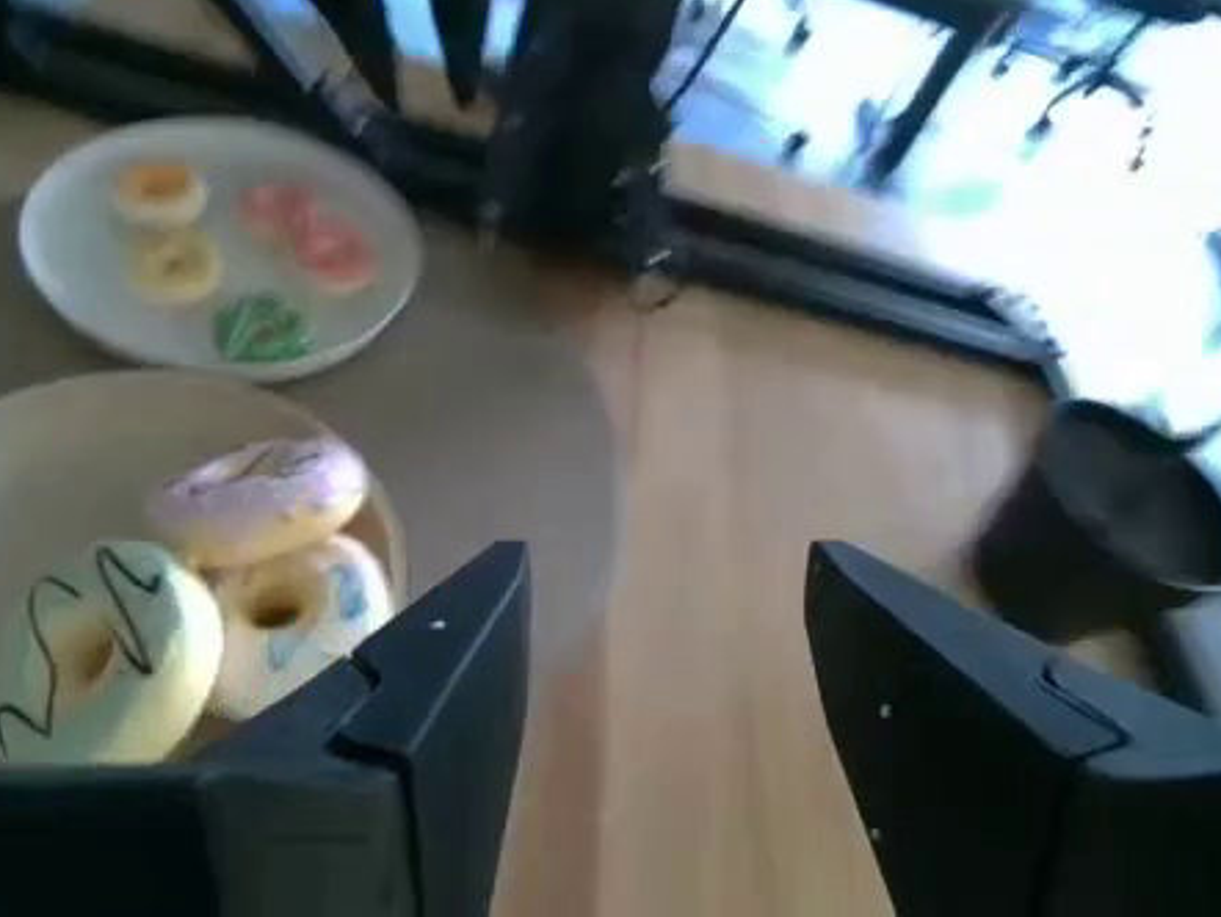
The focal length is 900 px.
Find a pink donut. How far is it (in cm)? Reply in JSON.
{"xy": [272, 498], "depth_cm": 32.6}
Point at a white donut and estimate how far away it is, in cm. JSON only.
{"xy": [106, 667], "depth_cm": 29.0}
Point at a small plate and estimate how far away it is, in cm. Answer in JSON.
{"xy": [75, 238], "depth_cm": 45.7}
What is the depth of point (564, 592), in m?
0.425
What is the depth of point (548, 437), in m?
0.485
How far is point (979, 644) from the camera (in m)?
0.076
